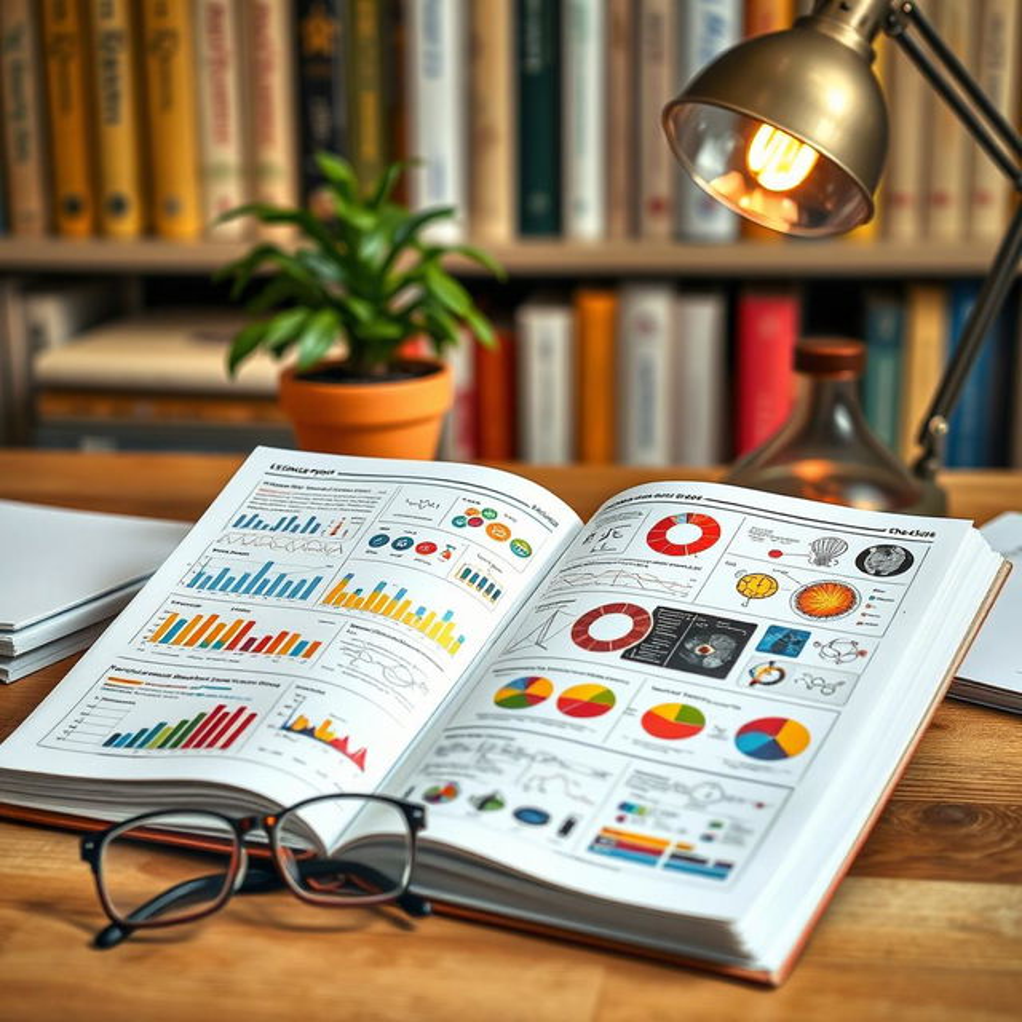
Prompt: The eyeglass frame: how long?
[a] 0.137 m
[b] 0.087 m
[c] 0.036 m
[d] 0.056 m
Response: [a] 0.137 m

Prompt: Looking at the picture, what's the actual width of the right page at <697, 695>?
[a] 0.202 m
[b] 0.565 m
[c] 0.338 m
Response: [a] 0.202 m

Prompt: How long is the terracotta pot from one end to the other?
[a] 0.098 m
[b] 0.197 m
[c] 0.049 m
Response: [a] 0.098 m

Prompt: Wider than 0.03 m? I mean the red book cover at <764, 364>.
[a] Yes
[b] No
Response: [a] Yes

